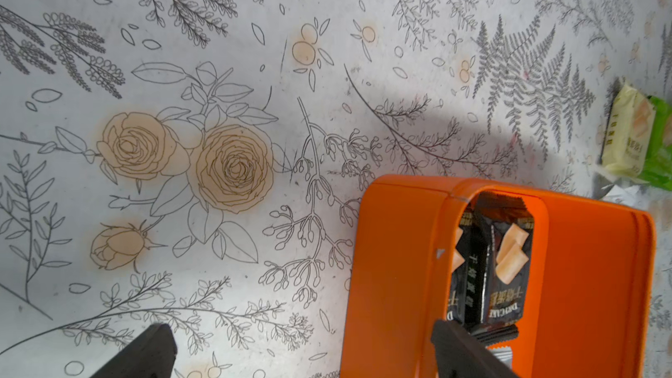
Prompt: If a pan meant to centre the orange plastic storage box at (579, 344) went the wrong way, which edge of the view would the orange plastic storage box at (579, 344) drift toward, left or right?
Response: Right

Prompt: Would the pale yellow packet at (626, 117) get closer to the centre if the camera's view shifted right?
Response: Yes

